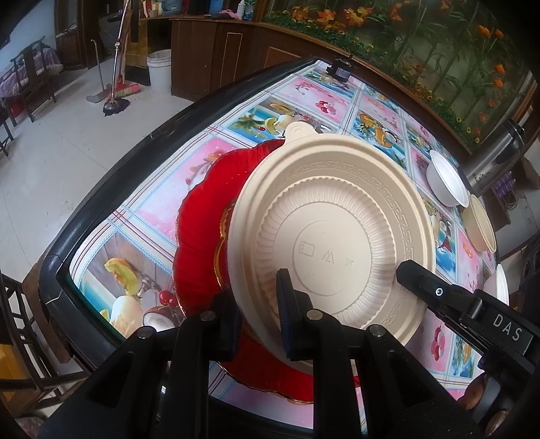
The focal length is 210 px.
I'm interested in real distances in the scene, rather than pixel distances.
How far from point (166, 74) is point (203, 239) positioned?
1835 mm

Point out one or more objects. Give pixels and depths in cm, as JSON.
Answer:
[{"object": "tilted cream plate", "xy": [332, 233], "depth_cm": 14.9}]

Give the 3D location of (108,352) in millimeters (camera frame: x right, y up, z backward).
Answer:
(-112, -97, -101)

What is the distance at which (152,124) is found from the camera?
123.3cm

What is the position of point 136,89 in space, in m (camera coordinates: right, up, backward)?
(-1.146, 1.225, -1.400)

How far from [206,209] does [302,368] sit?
0.359 ft

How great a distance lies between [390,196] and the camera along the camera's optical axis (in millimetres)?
133

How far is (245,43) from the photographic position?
100.2cm

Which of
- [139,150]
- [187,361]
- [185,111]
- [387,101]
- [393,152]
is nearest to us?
[187,361]

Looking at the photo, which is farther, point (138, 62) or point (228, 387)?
point (138, 62)

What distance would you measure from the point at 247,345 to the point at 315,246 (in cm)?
8.3

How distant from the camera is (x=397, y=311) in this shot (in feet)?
0.387

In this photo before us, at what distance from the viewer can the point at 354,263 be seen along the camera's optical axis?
0.147m

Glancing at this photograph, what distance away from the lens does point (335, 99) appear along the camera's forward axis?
35.4 cm

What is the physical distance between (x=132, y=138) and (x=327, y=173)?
1.455 m

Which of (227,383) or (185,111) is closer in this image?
(227,383)

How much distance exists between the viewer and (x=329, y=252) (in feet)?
0.481

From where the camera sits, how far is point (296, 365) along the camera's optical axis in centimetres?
8.6
